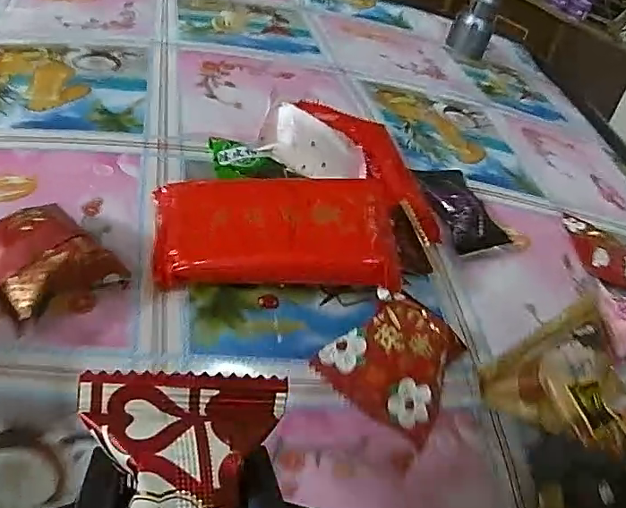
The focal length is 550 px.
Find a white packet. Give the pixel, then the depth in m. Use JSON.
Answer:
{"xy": [318, 142], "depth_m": 0.274}

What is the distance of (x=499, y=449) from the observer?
0.22 m

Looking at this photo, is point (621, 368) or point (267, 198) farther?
point (621, 368)

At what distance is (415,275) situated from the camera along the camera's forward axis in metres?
0.28

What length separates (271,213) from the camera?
23.4cm

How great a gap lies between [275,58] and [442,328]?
0.28 meters

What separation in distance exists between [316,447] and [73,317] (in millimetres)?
105

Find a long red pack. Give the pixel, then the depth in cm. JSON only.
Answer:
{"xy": [273, 232], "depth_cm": 22.8}

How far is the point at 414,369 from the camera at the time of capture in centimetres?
20.7

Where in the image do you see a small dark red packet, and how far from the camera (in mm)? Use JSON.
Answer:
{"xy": [40, 258], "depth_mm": 185}

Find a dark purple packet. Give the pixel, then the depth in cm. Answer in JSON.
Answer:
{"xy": [466, 214], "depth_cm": 30.0}

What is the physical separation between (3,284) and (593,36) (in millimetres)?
1684

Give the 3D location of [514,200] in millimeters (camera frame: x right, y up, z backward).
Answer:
(143, 39, -370)

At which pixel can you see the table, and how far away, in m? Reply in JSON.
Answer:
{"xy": [63, 4], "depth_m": 0.423}

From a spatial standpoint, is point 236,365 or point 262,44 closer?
point 236,365

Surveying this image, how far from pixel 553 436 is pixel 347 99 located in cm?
28.1

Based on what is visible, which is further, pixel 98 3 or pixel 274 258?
pixel 98 3

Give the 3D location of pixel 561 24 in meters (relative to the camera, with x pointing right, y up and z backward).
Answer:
(0.730, 0.645, -1.350)

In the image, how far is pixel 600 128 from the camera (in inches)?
22.49

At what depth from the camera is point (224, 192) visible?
0.24 m

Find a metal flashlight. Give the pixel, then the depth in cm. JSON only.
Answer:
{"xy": [479, 4], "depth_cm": 55.5}

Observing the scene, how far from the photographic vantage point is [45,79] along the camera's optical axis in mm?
320

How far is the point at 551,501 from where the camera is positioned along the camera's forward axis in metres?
0.20
